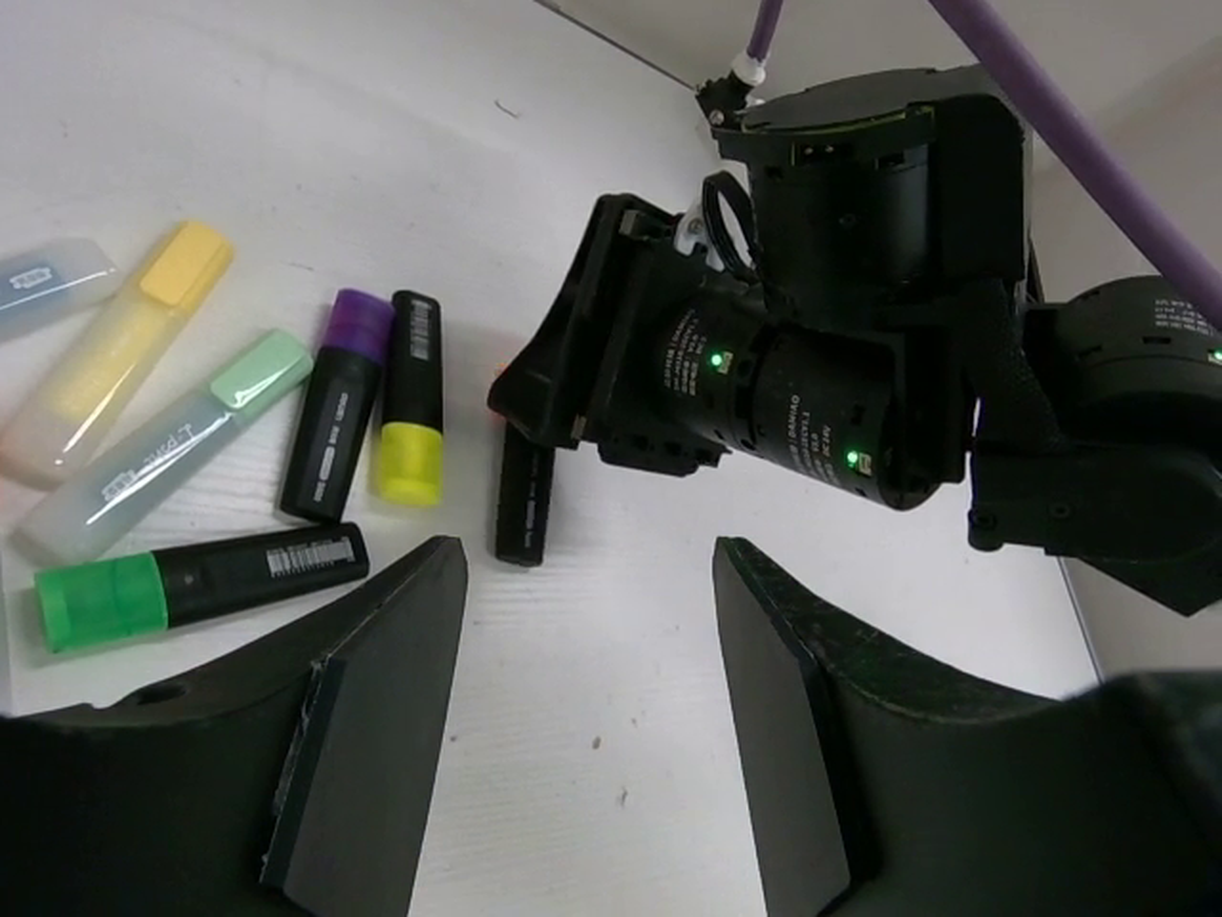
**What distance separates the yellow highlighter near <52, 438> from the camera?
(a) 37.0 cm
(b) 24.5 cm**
b

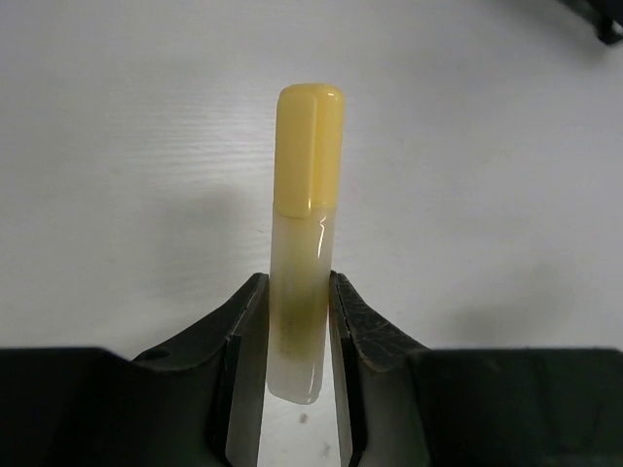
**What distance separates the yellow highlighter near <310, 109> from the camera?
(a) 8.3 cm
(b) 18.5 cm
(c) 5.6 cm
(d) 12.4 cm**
d

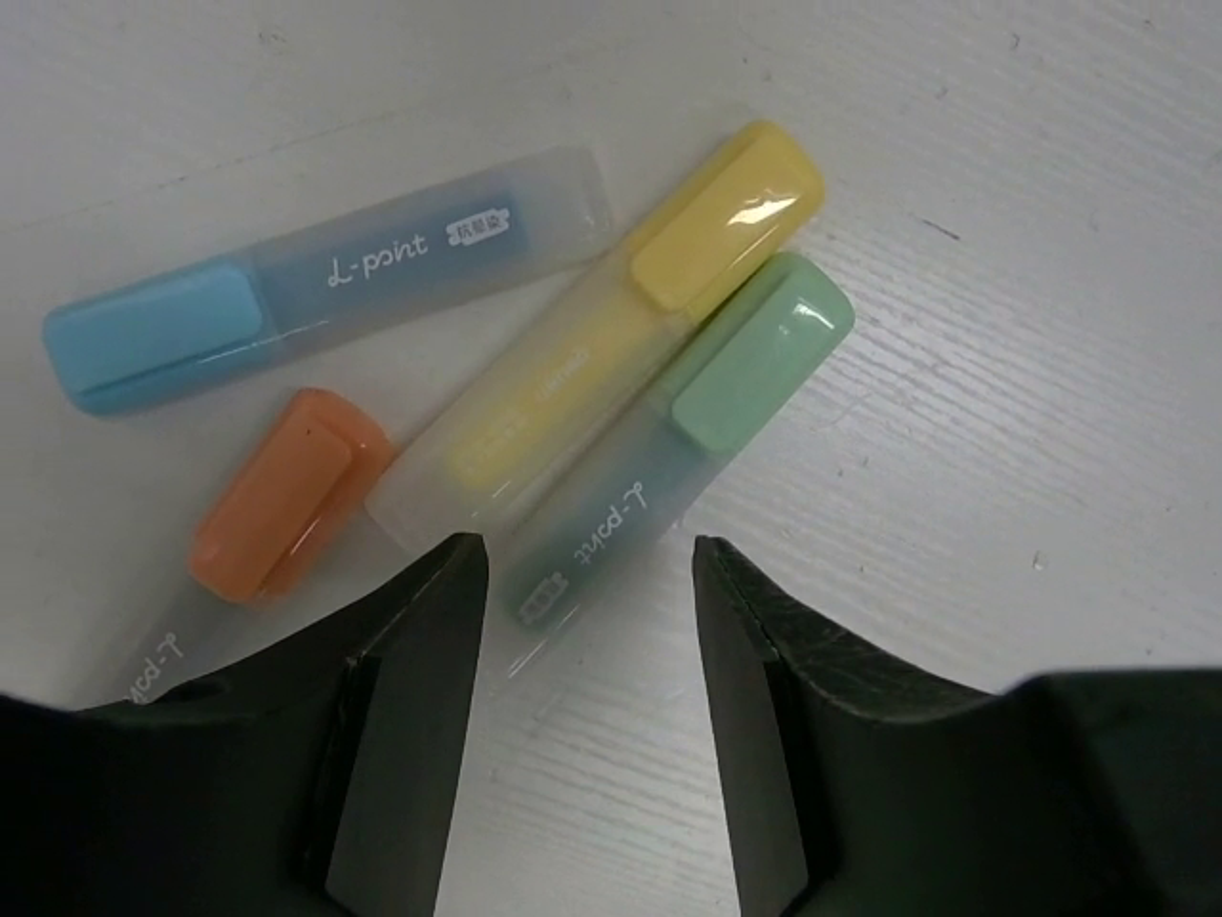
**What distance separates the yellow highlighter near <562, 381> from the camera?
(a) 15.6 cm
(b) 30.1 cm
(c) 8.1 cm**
a

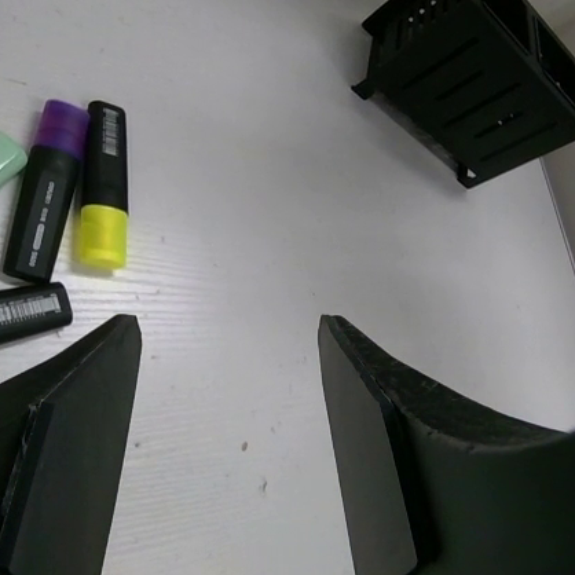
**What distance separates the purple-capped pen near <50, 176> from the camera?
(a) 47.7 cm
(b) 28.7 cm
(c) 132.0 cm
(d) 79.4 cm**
b

